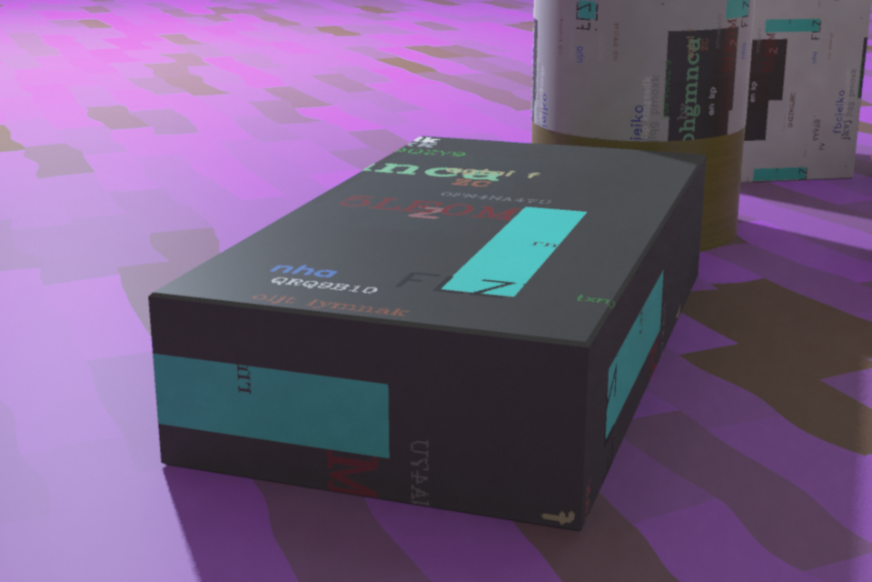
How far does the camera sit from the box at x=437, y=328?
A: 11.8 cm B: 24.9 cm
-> B
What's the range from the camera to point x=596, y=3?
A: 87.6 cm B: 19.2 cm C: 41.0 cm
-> C
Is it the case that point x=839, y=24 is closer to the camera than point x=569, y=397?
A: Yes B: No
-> B
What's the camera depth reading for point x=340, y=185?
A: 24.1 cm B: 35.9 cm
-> B
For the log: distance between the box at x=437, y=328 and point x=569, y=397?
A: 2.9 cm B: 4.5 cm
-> A
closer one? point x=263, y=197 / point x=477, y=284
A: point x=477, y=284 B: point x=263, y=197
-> A
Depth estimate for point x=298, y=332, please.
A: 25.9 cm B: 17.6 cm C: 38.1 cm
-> A
